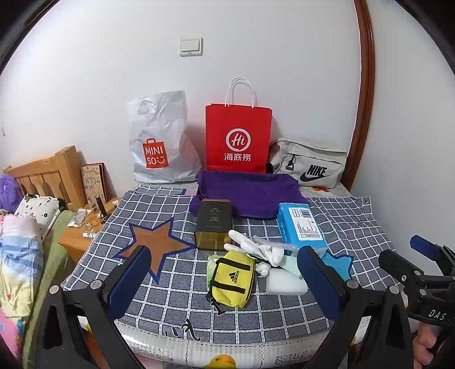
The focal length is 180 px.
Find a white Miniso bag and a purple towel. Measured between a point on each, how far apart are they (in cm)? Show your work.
White Miniso bag: pixel (159, 142), depth ≈ 49.7 cm
Purple towel: pixel (247, 193), depth ≈ 57.1 cm
Difference across the image ≈ 31.8 cm
Depth difference = 57.1 − 49.7 = 7.4 cm
Distance = √(difference across the image² + depth difference²) = √(31.8² + 7.4²) = 32.6 cm
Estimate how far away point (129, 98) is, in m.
0.58
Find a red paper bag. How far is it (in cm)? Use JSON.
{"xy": [237, 136], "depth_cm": 57.8}
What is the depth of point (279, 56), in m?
0.50
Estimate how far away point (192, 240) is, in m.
0.40
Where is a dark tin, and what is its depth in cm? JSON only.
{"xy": [213, 224], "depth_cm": 36.9}
